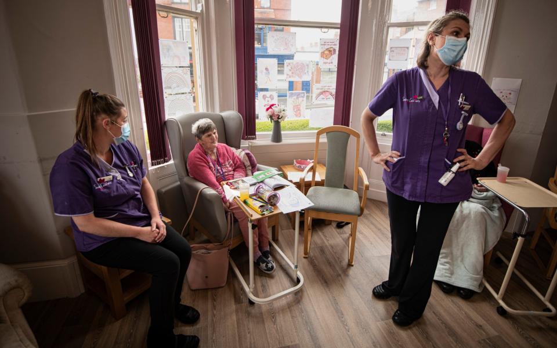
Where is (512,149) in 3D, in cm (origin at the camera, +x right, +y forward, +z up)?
(210, 275, 22)

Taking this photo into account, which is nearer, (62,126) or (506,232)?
(62,126)

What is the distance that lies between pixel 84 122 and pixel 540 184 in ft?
11.8

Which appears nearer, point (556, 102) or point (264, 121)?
point (556, 102)

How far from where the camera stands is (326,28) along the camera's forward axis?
130 inches

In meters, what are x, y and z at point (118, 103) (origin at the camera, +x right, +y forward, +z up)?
(-0.80, 1.54, 0.35)

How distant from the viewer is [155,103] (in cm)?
248

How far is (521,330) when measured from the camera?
182 cm

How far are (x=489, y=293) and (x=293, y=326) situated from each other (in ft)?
4.64

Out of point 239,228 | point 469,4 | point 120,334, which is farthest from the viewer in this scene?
point 469,4

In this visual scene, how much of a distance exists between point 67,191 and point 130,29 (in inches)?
54.2

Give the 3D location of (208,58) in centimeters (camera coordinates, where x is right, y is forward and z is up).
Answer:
(-68, 296, 112)

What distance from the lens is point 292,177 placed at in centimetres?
301

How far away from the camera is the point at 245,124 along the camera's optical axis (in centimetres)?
322

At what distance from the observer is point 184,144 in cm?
252

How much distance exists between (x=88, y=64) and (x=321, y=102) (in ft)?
7.75

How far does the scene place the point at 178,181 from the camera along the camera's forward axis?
2.74 m

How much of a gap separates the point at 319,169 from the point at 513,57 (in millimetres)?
1938

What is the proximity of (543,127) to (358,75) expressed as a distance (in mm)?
1684

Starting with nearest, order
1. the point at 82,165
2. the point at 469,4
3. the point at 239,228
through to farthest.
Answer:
the point at 82,165 → the point at 239,228 → the point at 469,4

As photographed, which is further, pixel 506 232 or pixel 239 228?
pixel 506 232

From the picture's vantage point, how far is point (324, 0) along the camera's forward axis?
3.22m

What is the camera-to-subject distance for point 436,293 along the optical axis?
213 cm
